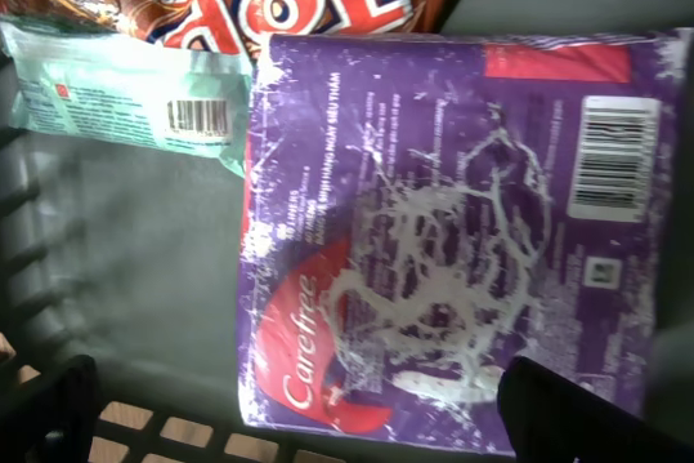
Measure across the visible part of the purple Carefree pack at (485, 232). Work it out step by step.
Physical size ≈ 11.9 cm
Edges: (243, 212), (655, 247)
Apparent size = √((655 − 243)² + (247 − 212)²) = 413 px
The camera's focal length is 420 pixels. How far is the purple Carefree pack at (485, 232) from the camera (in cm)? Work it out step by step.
Depth = focal length × physical size / apparent size = 420 × 11.9 / 413 = 12.1 cm
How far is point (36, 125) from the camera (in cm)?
19.2
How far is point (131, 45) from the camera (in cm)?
14.8
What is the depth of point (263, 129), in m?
0.13
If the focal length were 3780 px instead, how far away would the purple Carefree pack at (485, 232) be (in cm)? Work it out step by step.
Depth = focal length × physical size / apparent size = 3780 × 11.9 / 413 = 108.9 cm
